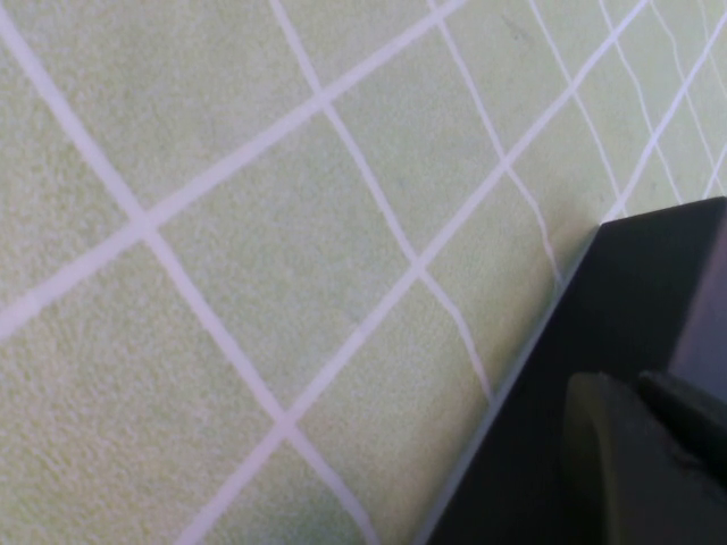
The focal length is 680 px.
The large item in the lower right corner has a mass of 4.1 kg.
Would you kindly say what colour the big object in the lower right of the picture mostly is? It is mostly black.
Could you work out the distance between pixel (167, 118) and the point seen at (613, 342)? 4.0 in.
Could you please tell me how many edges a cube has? Twelve edges
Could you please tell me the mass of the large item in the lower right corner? 4.1 kg
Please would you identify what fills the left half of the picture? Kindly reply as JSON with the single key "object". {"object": "tiled surface"}
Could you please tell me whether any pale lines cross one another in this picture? Yes, several pale lines cross one another.
